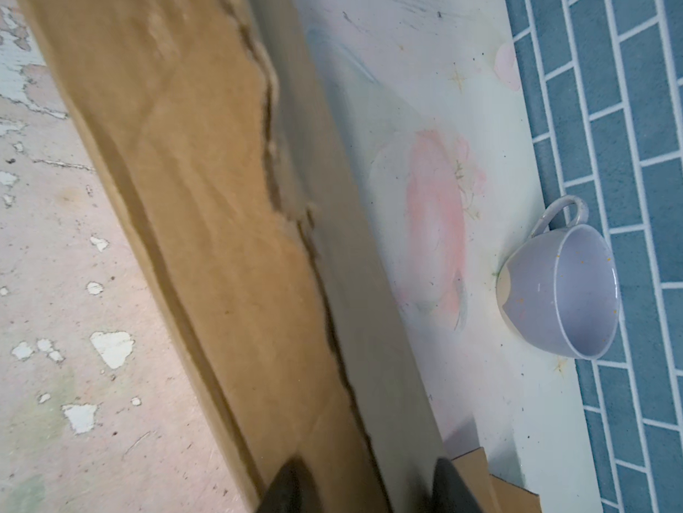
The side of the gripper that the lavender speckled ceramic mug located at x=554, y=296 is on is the right.
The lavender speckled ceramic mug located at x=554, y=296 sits 31.9cm from the camera.
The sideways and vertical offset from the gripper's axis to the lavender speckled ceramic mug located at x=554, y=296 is 16.9cm right and 7.6cm down.
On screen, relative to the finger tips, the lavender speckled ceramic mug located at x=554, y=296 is higher.
